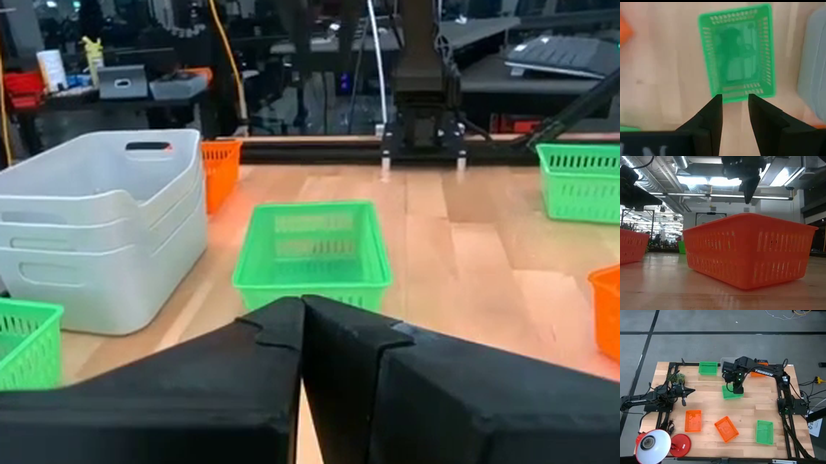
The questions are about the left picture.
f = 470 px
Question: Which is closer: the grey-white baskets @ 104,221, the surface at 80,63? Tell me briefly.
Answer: The grey-white baskets @ 104,221 is the nearer one.

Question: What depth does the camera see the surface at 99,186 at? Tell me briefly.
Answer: Looks like 20.3 in.

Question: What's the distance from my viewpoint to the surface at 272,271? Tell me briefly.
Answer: It's roughly 18.0 in from the lens.

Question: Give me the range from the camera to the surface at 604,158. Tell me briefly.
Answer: Roughly 24.0 in.

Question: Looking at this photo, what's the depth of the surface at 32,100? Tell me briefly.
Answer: Looks like 83.8 in.

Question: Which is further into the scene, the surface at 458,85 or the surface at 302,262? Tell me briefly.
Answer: Farther: the surface at 458,85

